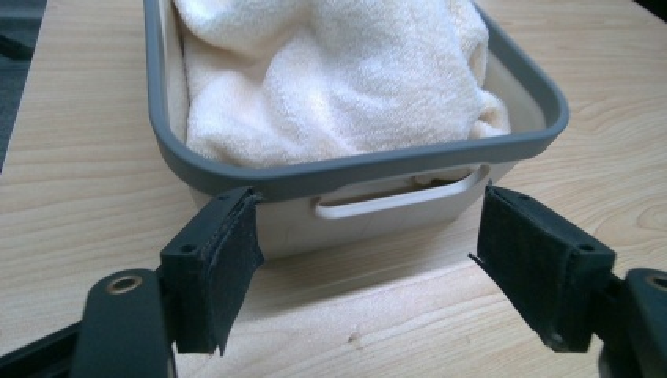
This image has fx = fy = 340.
[request] whats closer to the camera the tub at [357, 169] or the point at [458, 81]
[reply] the tub at [357, 169]
[request] whats closer to the camera the point at [313, 71] or the point at [573, 339]
[reply] the point at [573, 339]
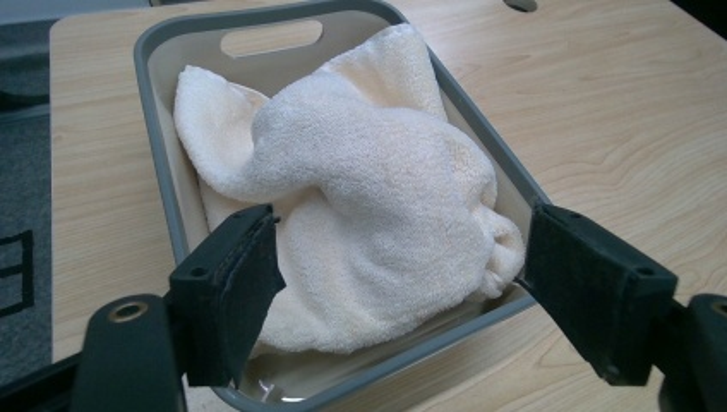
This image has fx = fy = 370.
[request] whats closer to the camera the point at [546, 265] or the point at [563, 72]
[reply] the point at [546, 265]
[request] whats closer to the camera the point at [297, 227] or the point at [631, 141]
[reply] the point at [297, 227]
